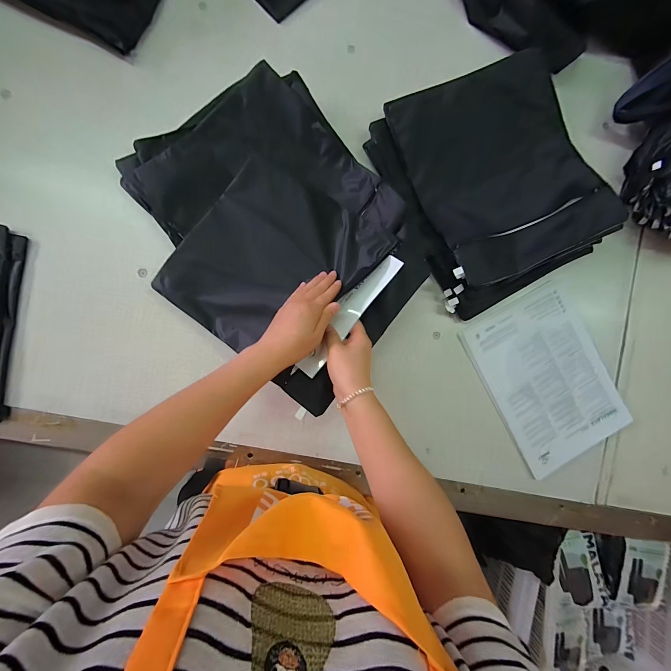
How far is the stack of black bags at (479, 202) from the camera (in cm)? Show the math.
Opposite edges: (438, 84), (544, 276)
Real size: about 36.1 cm
Size in the image = sqrt((544 - 438)^2 + (276 - 84)^2) = 219 px
Focal length: about 300 px
Distance = focal length * real size / size in the image = 300 * 36.1 / 219 = 49.5 cm
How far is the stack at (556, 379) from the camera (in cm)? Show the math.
Opposite edges: (503, 304), (581, 454)
Real size: about 29.8 cm
Size in the image = sqrt((581 - 503)^2 + (454 - 304)^2) = 169 px
Distance = focal length * real size / size in the image = 300 * 29.8 / 169 = 52.9 cm
